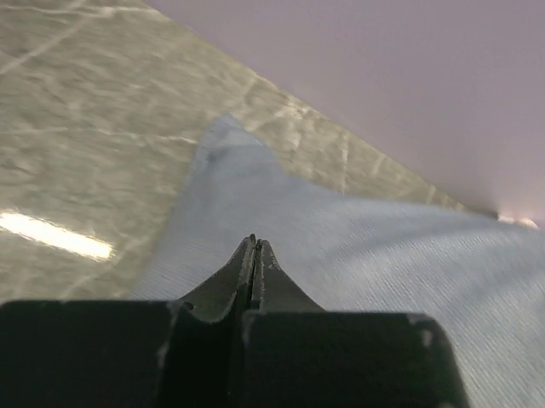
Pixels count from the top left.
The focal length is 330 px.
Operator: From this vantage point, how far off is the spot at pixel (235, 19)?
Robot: 44.2cm.
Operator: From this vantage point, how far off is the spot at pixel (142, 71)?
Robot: 42.9cm.
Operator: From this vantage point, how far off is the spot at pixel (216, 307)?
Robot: 7.5cm.
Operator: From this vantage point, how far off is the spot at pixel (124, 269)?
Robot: 37.9cm.
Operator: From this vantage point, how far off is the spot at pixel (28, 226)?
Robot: 34.2cm.
